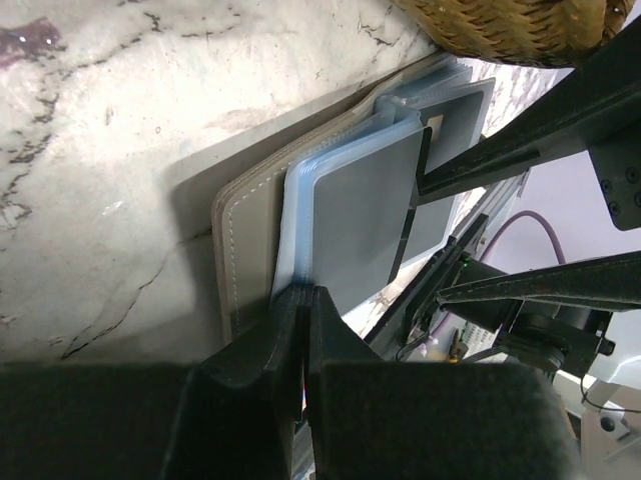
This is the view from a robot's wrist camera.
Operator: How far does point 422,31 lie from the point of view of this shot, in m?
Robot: 0.155 m
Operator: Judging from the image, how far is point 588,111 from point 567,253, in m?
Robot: 0.602 m
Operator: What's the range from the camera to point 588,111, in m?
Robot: 0.117 m
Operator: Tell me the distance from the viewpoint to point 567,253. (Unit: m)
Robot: 0.628 m
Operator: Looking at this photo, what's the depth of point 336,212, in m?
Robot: 0.130 m
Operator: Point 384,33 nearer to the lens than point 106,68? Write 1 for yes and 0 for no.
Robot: 0
